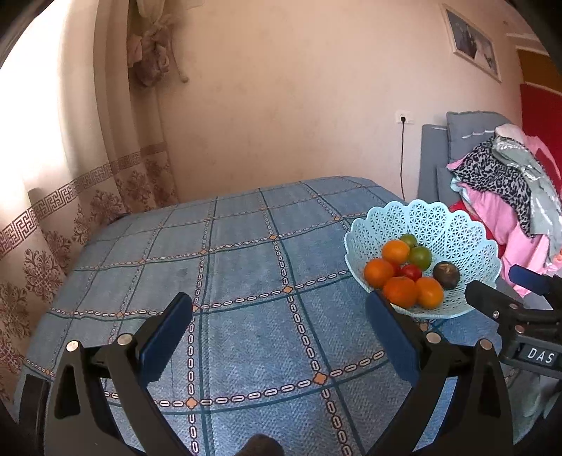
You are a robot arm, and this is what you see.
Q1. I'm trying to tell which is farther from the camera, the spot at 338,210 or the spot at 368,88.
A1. The spot at 368,88, by depth.

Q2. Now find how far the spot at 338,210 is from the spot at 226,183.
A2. roughly 0.937 meters

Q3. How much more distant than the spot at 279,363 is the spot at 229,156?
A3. Just about 0.963 meters.

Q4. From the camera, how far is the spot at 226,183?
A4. About 1.223 meters from the camera.

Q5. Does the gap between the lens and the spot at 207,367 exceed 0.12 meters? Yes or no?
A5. yes

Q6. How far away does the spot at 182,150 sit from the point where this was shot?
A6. Somewhere near 1.086 meters.

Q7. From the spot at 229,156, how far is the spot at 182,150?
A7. The distance is about 0.277 meters.

